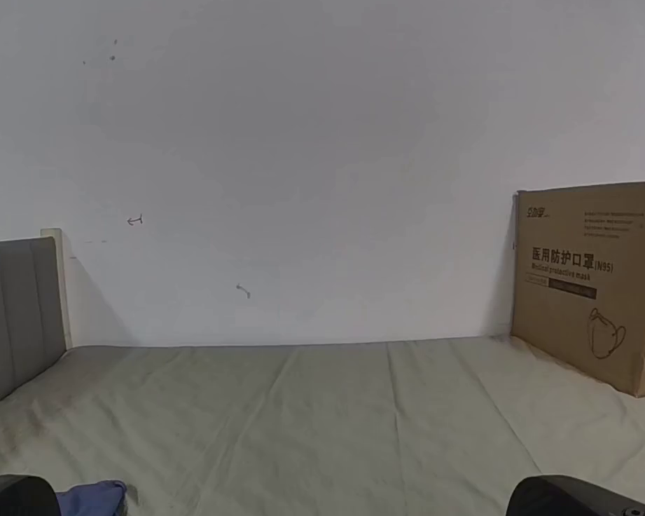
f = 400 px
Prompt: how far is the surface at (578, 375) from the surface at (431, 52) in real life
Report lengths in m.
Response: 1.057

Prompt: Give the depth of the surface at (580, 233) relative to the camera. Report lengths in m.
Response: 0.964

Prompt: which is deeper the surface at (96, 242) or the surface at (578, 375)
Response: surface at (96, 242)

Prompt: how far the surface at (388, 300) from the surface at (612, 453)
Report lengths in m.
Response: 0.809

